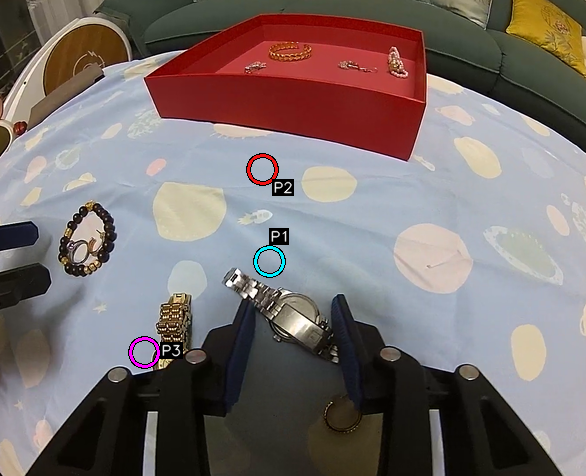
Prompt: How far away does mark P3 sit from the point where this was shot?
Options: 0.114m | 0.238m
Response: 0.114m

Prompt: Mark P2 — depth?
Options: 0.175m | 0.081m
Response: 0.175m

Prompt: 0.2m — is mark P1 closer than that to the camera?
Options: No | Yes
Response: Yes

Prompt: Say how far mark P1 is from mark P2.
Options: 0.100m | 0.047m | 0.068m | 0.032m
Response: 0.068m

